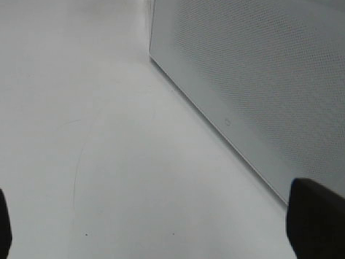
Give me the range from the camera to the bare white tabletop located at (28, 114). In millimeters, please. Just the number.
460
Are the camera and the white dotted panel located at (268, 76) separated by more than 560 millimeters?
Nope
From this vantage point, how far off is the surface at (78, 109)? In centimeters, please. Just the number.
47.3
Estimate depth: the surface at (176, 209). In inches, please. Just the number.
15.4
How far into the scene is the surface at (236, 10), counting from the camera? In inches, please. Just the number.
14.1
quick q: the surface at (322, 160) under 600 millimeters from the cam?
Yep
